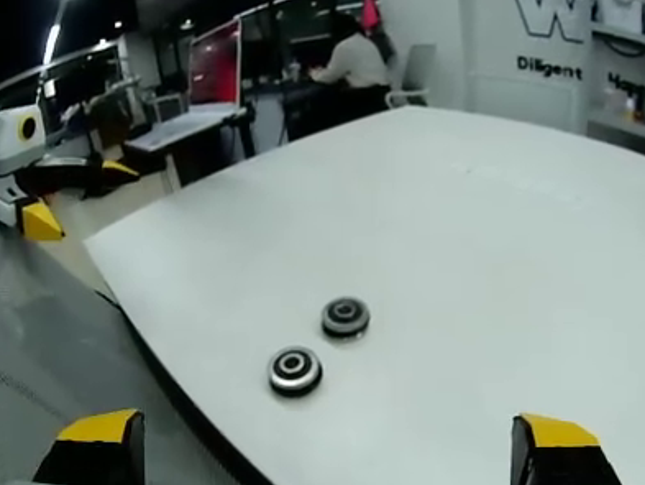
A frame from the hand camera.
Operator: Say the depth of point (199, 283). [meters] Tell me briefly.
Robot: Point (199, 283) sits about 0.40 m away.
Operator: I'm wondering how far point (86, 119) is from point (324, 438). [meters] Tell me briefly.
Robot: Roughly 3.73 m in a straight line.
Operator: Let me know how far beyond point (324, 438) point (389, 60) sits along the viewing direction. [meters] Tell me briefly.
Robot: By about 2.15 m.
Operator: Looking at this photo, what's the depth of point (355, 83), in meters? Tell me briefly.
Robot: Close to 2.14 m.
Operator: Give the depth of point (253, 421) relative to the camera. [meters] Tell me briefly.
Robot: 0.24 m from the camera.
